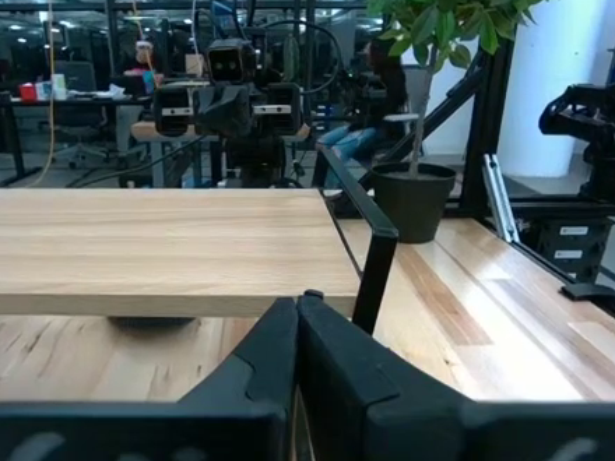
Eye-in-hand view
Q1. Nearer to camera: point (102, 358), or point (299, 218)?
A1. point (299, 218)

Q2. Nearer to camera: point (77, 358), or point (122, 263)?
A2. point (122, 263)

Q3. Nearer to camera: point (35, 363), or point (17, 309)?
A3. point (17, 309)

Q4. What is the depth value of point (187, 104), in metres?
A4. 0.575

